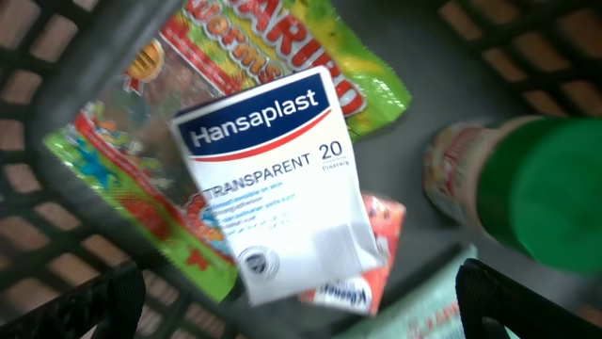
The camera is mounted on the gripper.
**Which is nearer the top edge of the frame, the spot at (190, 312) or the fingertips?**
The fingertips.

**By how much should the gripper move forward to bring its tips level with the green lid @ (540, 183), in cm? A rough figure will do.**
4 cm.

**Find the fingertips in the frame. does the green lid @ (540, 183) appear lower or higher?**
Higher.

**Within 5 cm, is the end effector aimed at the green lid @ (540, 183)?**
Nope.

